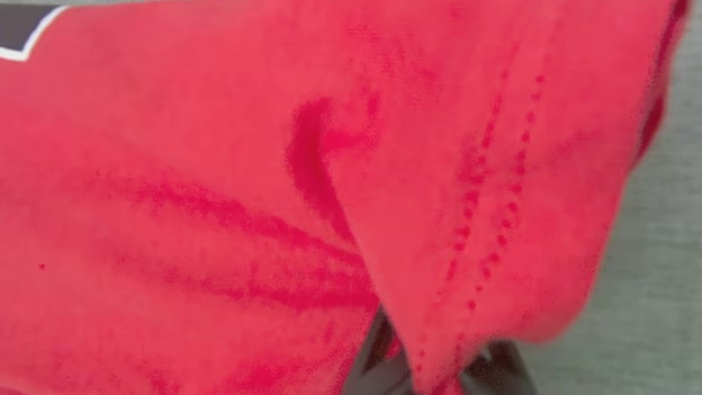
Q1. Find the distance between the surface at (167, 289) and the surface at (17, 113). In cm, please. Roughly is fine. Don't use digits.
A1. seven centimetres

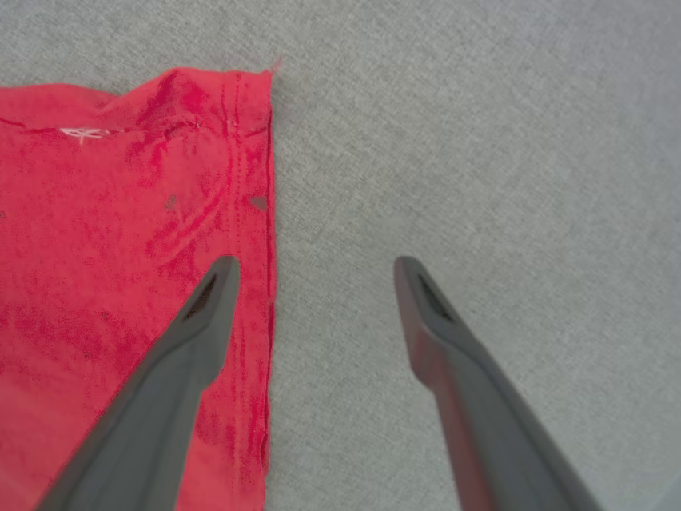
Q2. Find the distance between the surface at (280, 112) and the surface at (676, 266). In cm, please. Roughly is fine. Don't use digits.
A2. twenty-four centimetres

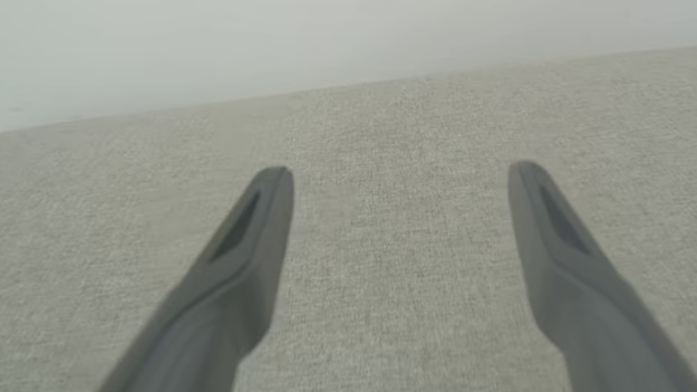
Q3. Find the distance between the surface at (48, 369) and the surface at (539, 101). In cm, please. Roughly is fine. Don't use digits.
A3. twenty-nine centimetres

